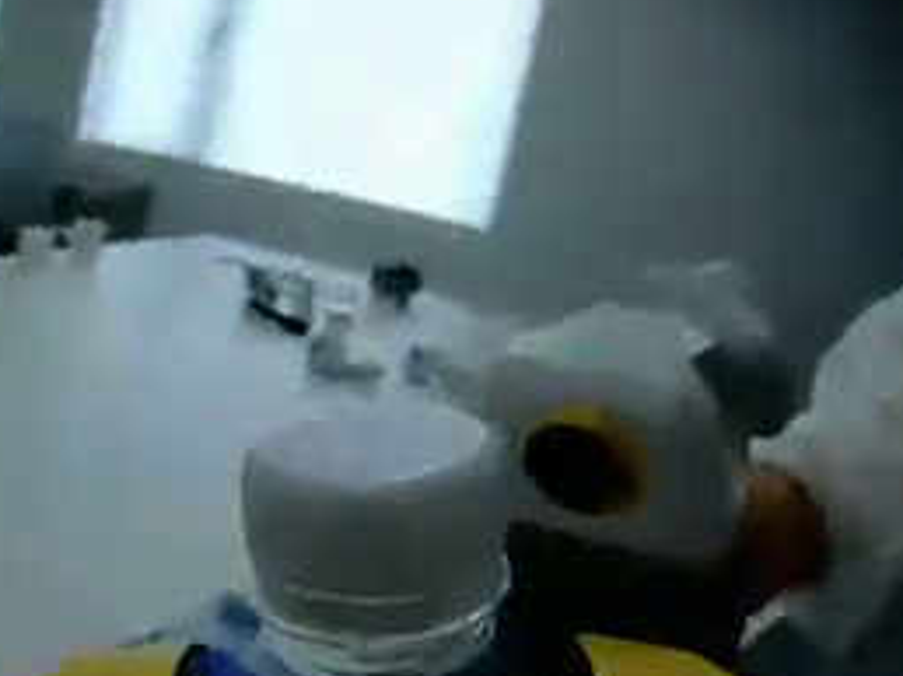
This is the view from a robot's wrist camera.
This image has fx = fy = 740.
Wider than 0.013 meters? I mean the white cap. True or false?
true

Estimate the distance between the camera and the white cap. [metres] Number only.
0.080

